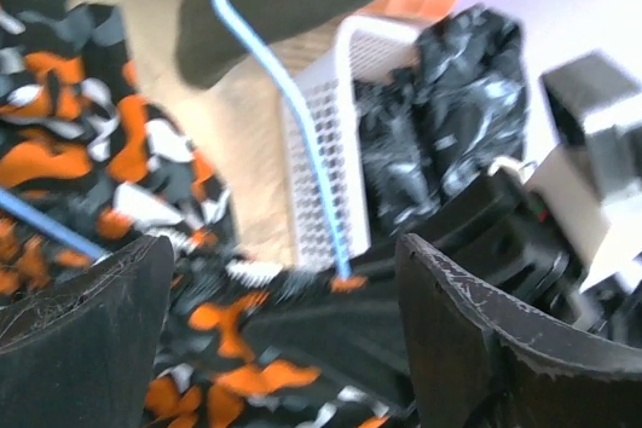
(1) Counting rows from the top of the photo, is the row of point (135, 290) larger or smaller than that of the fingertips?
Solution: larger
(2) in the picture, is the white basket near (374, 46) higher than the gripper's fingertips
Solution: yes
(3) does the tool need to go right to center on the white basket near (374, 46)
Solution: yes
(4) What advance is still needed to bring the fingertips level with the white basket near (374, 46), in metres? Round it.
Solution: 0.31 m
